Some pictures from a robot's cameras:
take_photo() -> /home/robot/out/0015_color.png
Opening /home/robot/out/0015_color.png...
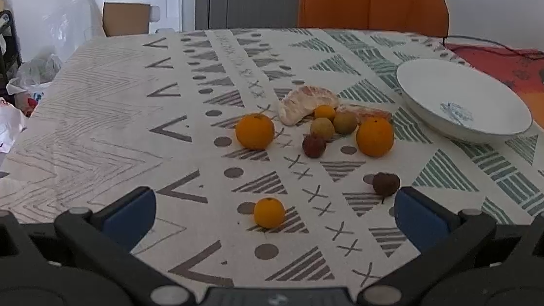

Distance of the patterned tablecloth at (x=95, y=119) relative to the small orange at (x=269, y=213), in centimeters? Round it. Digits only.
23
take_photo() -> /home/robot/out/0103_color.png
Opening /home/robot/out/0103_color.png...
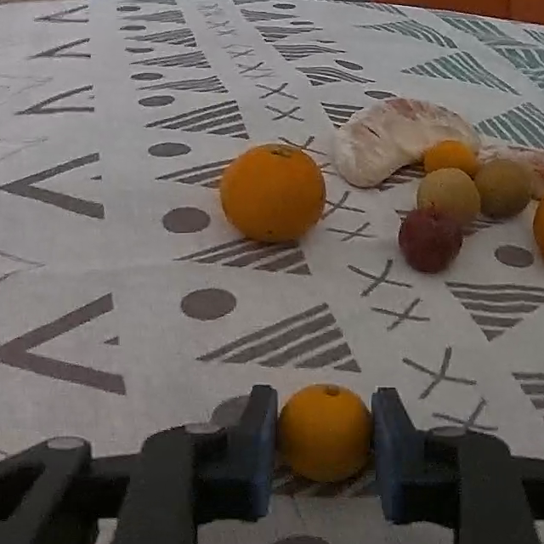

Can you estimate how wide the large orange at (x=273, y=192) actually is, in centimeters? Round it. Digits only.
4
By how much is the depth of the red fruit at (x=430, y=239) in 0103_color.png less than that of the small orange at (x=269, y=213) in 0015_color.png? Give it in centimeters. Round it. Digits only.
4
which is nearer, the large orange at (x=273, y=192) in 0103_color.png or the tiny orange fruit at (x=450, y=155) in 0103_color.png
large orange
